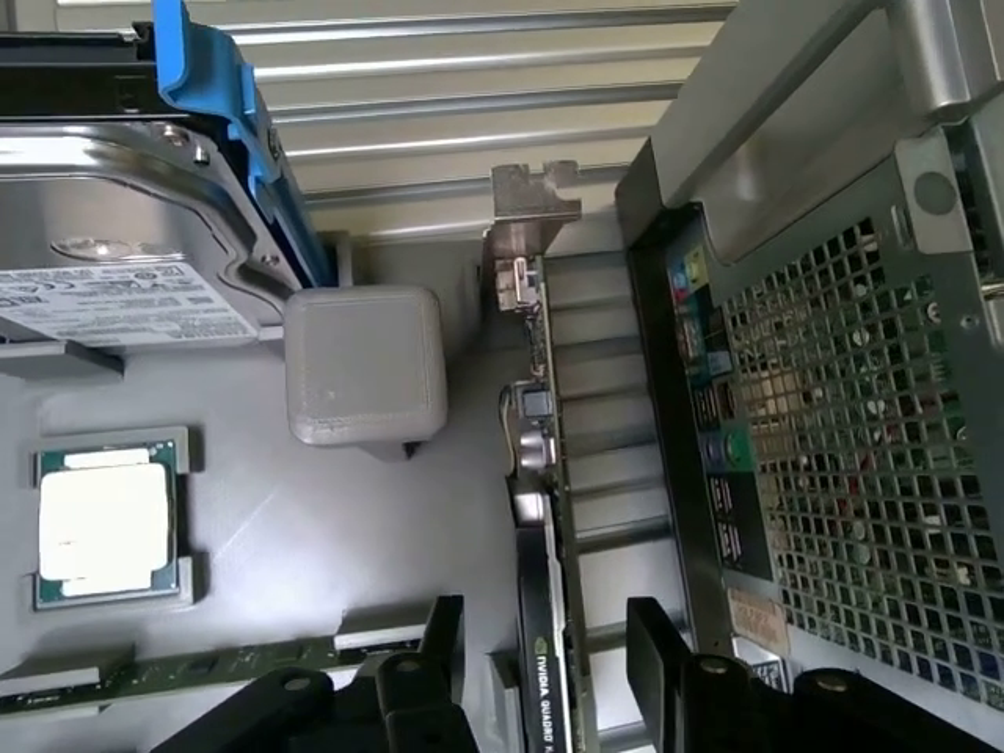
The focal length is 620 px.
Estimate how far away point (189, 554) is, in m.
0.23
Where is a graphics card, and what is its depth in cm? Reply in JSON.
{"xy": [537, 472], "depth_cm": 17.3}
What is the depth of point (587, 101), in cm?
28.8
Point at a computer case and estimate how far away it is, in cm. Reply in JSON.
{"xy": [816, 391], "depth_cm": 17.3}
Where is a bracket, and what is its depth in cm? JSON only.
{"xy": [527, 203], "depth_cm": 13.1}
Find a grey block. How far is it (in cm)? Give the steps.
Position in the image: (363, 367)
Opposite edges: (362, 285), (369, 444)
Apparent span = √((369 − 362)² + (444 − 285)²) = 159 px
Physical span ≈ 2.9 cm
Distance = focal length × physical span / apparent span = 620 × 2.9 / 159 = 11.3 cm
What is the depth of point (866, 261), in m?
0.15
